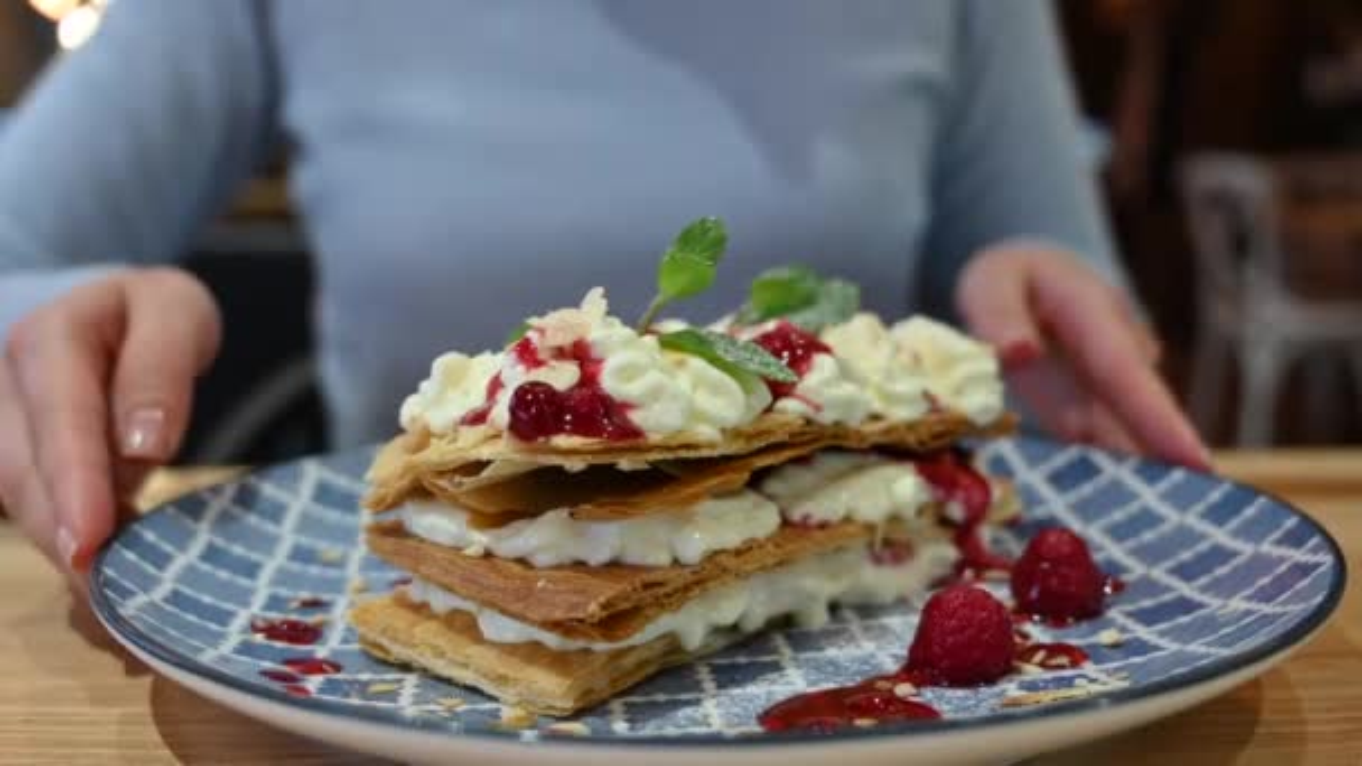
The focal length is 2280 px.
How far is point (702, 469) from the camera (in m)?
0.461
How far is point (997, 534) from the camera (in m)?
0.538
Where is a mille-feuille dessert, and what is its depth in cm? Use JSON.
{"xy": [673, 484], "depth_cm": 45.4}
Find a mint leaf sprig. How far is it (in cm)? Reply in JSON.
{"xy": [695, 281], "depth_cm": 45.9}
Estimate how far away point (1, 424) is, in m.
0.498
